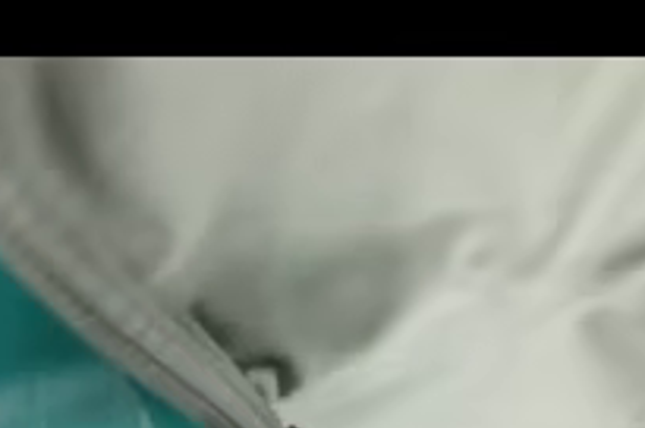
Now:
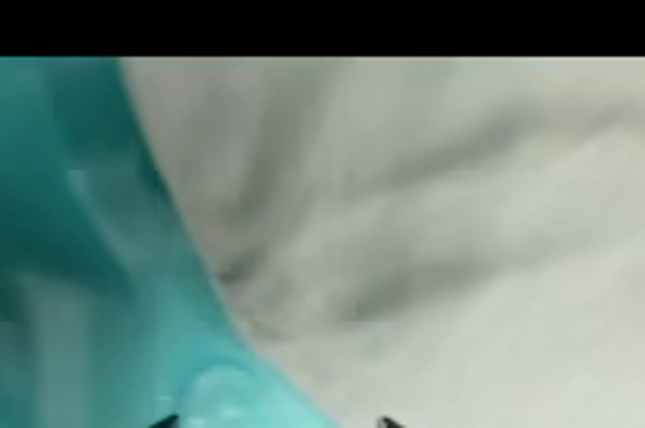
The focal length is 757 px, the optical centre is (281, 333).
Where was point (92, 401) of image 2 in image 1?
out of view
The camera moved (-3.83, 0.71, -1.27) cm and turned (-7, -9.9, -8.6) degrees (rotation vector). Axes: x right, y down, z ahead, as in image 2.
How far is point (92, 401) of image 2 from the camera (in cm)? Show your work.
Match in image 1: out of view, so can't triangulate
Estimated depth ≈ 19.2 cm
